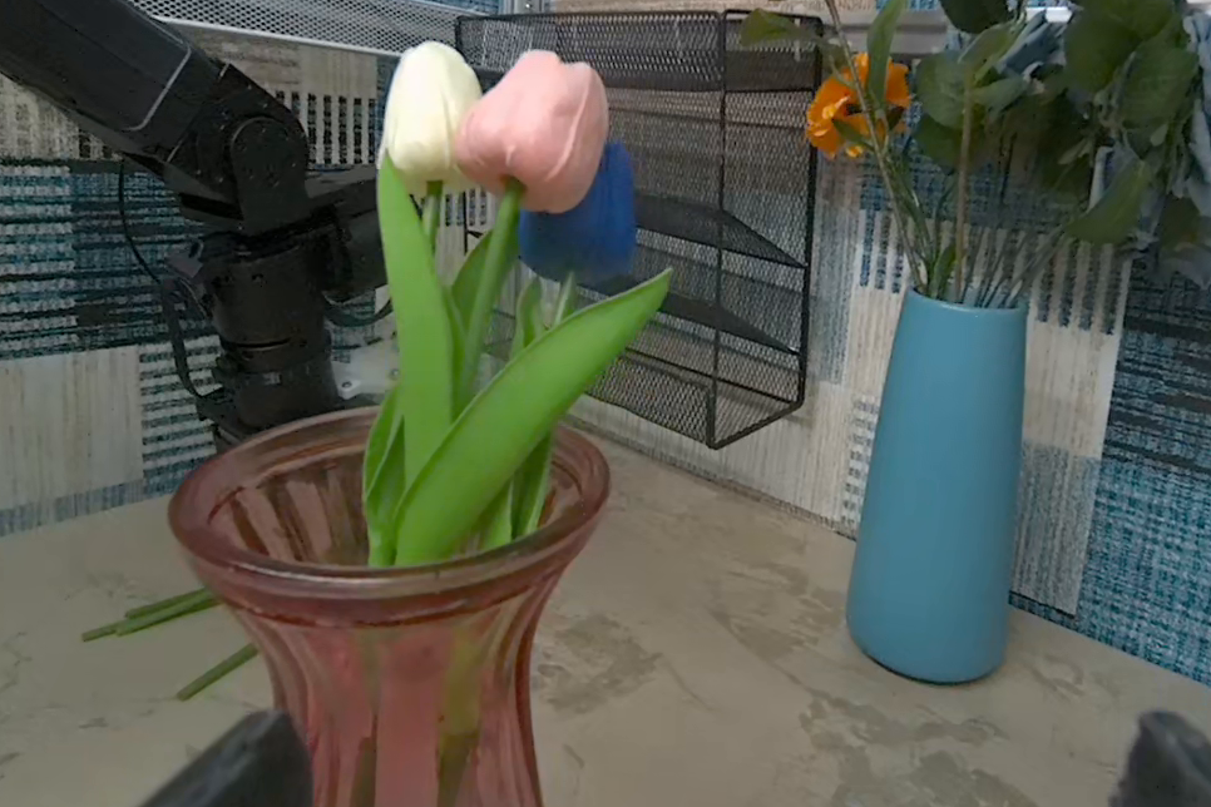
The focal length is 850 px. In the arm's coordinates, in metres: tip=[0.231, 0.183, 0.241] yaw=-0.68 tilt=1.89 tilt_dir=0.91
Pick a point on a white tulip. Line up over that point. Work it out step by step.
White tulip: at (429, 98)
Going straight down, the gripper lands: below the picture
Error right in the picture ≈ -0.085 m
Error up in the picture ≈ 0.167 m
Picture right, in the arm's axes = (cos(yaw), sin(yaw)) = (cos(-0.68), sin(-0.68)) = (0.778, -0.629)
Picture up, in the arm's axes = (-sin(yaw), cos(yaw)) = (0.629, 0.778)
Move = error right * picture right + error up * picture up = -0.085 * (0.778, -0.629) + 0.167 * (0.629, 0.778) = (0.039, 0.183) m
Goal = tip + move = (0.231, 0.183) + (0.039, 0.183) = (0.270, 0.366) m
Length of the move = sqrt(0.039^2 + 0.183^2) = 0.187 m
Lined up before the move (within 0.02 m)? 0.187 >= 0.02, so no
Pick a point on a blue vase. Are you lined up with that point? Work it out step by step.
Blue vase: at (939, 521)
Going straight down, the gripper lands: below the picture
Error right in the picture ≈ 0.148 m
Error up in the picture ≈ 0.381 m
Picture right, in the arm's axes = (cos(yaw), sin(yaw)) = (cos(-0.68), sin(-0.68)) = (0.778, -0.629)
Picture up, in the arm's axes = (-sin(yaw), cos(yaw)) = (0.629, 0.778)
Move = error right * picture right + error up * picture up = 0.148 * (0.778, -0.629) + 0.381 * (0.629, 0.778) = (0.355, 0.203) m
Goal = tip + move = (0.231, 0.183) + (0.355, 0.203) = (0.586, 0.386) m
Length of the move = sqrt(0.355^2 + 0.203^2) = 0.409 m
Lined up (within 0.02 m)? 0.409 >= 0.02, so no
